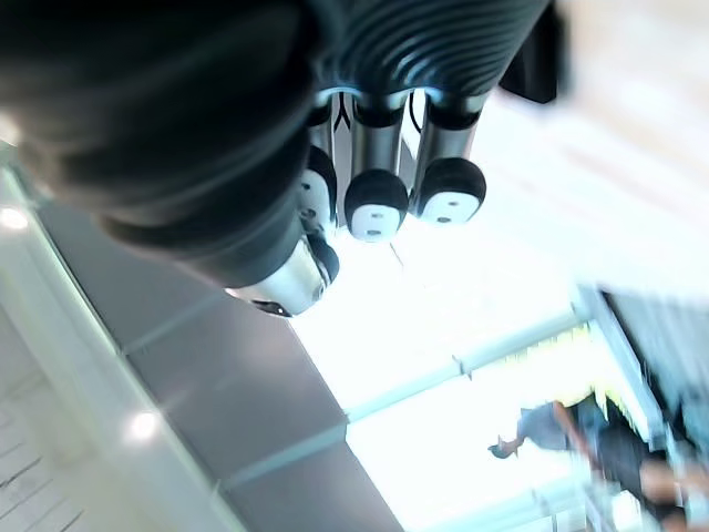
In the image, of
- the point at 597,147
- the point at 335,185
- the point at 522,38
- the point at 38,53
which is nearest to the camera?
the point at 38,53

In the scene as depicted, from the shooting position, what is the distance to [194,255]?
0.218ft

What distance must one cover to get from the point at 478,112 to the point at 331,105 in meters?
0.043

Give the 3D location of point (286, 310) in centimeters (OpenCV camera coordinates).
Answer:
(-2.0, 1.1, 11.2)

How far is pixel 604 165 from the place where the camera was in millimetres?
174

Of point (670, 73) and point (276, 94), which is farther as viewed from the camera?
point (670, 73)

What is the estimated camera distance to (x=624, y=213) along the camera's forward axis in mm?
187

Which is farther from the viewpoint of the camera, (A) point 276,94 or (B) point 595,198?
(B) point 595,198

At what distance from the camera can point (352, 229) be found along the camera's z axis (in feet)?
0.334

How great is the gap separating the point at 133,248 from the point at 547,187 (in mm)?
247

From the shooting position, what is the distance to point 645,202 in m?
0.169

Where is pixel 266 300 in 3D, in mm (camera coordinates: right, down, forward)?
(-26, 7, 108)

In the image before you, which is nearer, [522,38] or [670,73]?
[522,38]

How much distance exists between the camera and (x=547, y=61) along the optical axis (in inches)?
6.32

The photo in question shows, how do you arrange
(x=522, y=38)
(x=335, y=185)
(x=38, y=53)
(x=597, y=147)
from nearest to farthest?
1. (x=38, y=53)
2. (x=522, y=38)
3. (x=335, y=185)
4. (x=597, y=147)

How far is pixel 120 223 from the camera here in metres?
0.065

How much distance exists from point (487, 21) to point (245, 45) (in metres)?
0.046

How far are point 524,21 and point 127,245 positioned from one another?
0.094m

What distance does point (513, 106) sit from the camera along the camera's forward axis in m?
0.203

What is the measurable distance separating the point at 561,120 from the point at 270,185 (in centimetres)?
18.5

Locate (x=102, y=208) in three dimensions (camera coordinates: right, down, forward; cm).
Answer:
(-4.5, -1.3, 6.1)

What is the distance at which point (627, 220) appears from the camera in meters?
0.189

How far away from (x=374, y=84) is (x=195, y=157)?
0.130 ft
